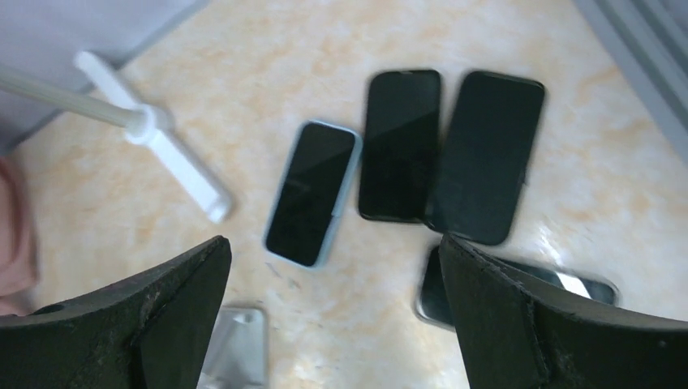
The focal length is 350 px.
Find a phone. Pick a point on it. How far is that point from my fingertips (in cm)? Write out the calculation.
Where the fingertips would meet: at (334, 245), depth ≈ 14.9 cm
Phone: at (402, 113), depth ≈ 34.1 cm
Ahead = object depth − fingertip depth = 34.1 − 14.9 = 19.2 cm
Right of the fingertips ≈ 6.1 cm
Down from the fingertips ≈ -10.1 cm
Distance = √(ahead² + right² + down²) = √(19.2² + 6.1² + (-10.1)²) = 22.5 cm
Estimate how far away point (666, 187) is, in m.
0.271
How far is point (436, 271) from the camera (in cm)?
31.8
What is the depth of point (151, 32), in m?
0.519
